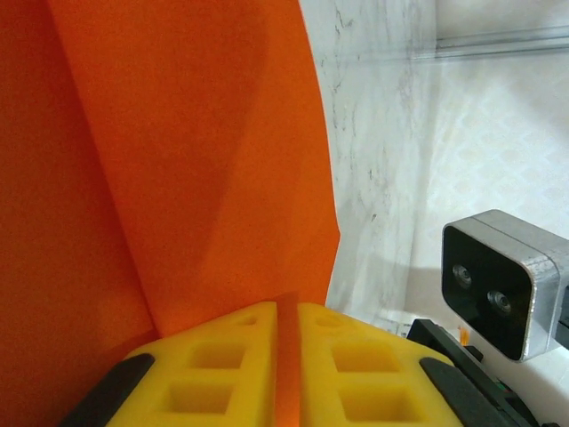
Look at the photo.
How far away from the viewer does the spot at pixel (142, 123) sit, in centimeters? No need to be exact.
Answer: 6 cm
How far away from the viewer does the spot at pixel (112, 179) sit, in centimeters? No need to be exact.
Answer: 6 cm
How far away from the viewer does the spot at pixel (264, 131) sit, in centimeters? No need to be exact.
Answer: 8 cm
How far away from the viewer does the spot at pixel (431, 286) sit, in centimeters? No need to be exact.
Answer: 67 cm
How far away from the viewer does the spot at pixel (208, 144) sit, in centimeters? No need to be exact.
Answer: 7 cm
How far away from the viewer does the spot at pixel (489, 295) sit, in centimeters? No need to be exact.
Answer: 13 cm
